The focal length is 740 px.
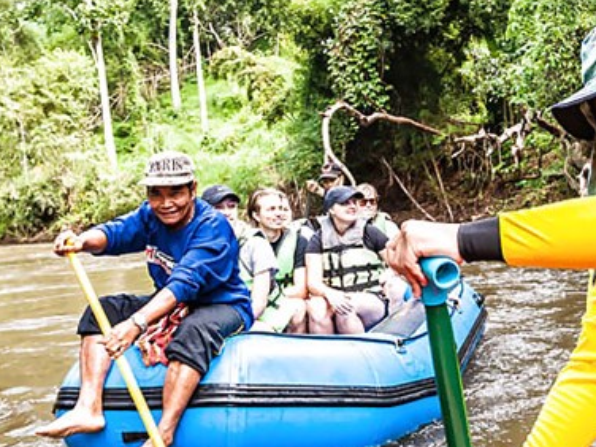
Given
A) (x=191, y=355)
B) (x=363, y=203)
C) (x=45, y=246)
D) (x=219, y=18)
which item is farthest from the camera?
(x=219, y=18)

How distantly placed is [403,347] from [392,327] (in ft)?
1.17

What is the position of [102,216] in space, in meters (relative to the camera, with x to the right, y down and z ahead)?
(-4.86, -0.23, 19.49)

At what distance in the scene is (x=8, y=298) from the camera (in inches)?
424

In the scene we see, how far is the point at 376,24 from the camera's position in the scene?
12.8 metres

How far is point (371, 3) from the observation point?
12843 mm

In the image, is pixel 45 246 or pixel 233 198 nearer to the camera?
pixel 233 198

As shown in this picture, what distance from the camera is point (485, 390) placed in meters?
4.87

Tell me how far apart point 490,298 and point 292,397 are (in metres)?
4.76

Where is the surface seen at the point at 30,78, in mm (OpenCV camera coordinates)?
(-7530, -4199, 21943)

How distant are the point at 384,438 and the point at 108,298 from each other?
1673 millimetres

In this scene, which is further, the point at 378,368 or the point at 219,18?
the point at 219,18

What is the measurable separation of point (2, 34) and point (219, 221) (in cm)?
2292

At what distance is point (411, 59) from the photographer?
13755 millimetres

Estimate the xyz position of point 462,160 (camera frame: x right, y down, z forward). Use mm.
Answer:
(3101, -1179, 13585)

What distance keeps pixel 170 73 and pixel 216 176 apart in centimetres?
863

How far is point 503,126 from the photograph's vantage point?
43.6 feet

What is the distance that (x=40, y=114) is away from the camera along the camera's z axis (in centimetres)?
2184

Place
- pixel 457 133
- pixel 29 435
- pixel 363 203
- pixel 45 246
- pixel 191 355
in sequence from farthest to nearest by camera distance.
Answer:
pixel 45 246 > pixel 457 133 > pixel 363 203 > pixel 29 435 > pixel 191 355

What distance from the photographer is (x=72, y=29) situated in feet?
87.8

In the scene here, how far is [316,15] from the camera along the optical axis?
14.4 meters

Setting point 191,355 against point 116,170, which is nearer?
point 191,355

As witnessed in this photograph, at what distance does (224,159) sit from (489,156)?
8607 mm
